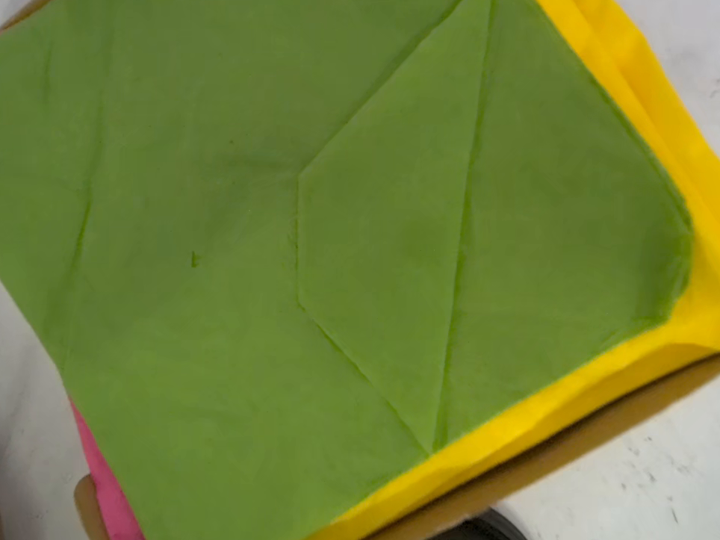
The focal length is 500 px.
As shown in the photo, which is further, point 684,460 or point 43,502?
point 43,502

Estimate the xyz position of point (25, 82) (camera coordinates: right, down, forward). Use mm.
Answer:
(-118, -61, 175)

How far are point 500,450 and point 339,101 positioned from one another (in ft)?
0.39

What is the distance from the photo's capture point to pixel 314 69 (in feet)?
0.56

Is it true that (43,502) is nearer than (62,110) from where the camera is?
No

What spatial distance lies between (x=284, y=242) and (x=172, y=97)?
0.06 m

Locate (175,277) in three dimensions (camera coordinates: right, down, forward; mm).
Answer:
(-65, 3, 174)

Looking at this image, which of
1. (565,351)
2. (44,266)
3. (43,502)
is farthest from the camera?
(43,502)

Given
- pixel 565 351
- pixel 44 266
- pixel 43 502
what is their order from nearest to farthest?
1. pixel 565 351
2. pixel 44 266
3. pixel 43 502

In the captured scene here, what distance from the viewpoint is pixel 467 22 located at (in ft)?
0.54

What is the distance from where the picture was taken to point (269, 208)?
0.565ft

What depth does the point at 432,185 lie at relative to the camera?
0.17 metres

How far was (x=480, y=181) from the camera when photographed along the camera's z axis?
0.16 meters

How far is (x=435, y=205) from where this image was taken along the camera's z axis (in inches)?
6.54

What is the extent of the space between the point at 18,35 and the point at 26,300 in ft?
0.29

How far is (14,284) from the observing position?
0.577ft

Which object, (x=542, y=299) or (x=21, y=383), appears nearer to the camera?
(x=542, y=299)

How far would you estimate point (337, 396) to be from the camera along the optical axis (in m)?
0.17

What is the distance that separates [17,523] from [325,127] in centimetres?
22.5

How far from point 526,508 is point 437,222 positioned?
116 mm

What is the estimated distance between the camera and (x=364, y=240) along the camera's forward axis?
168mm

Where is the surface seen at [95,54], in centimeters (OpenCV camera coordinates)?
(-9.2, -6.9, 17.4)

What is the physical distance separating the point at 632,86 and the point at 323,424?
5.30 inches
